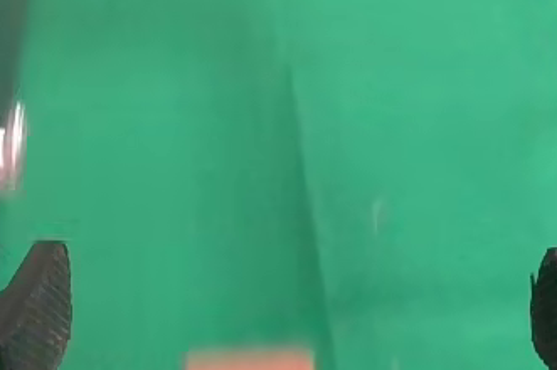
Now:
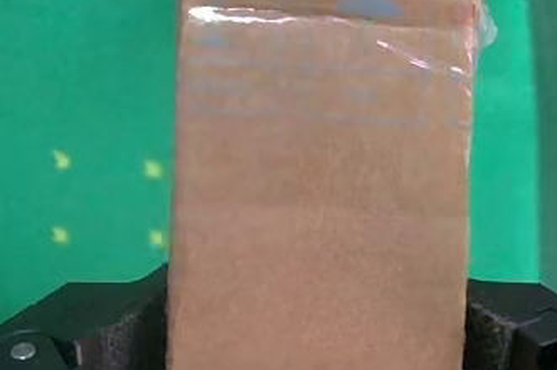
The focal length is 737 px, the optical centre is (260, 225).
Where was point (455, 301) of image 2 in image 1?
moved
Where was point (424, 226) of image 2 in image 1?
moved
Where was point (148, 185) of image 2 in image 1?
out of view
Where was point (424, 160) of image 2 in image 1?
moved
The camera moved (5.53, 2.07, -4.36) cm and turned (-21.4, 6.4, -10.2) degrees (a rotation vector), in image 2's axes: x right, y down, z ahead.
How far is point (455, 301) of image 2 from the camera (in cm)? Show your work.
Same point in image 1: it moved, so can't triangulate
Depth by eye ≈ 12.4 cm
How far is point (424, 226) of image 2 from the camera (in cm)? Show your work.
Same point in image 1: it moved, so can't triangulate
Depth by eye ≈ 12.3 cm
